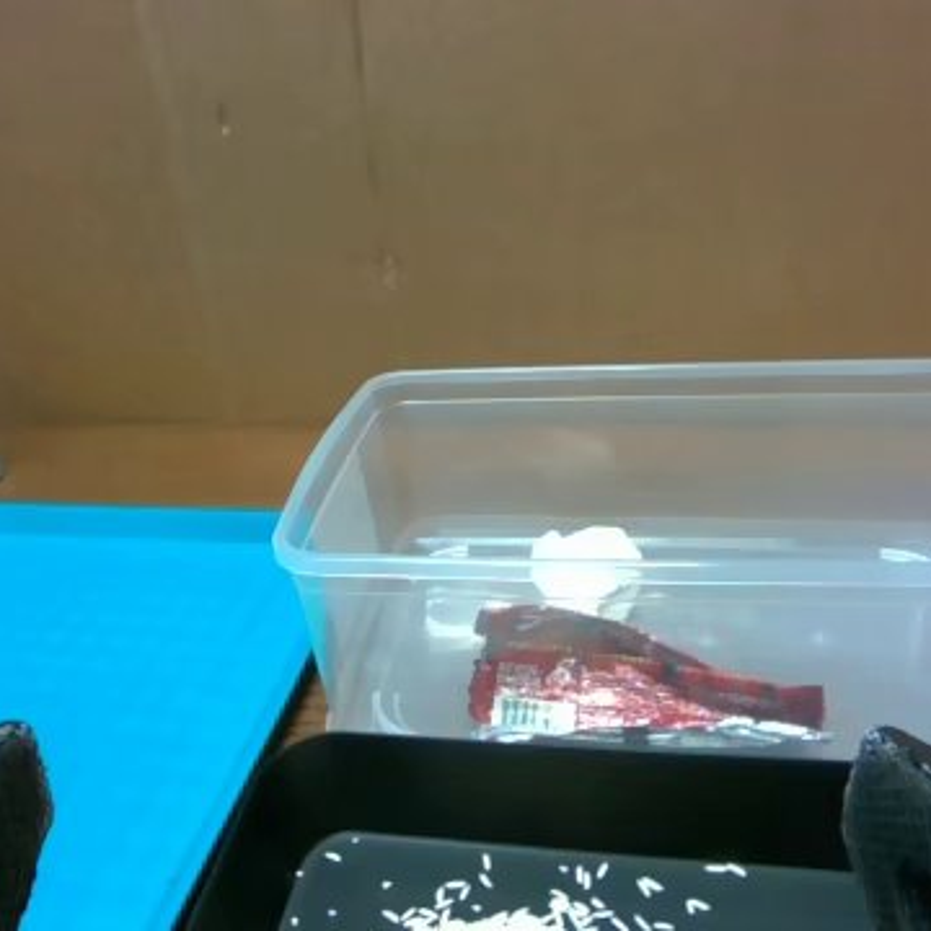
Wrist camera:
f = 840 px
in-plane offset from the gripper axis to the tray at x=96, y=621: 7 inches to the left and 7 inches down.
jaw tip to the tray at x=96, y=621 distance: 15 inches.
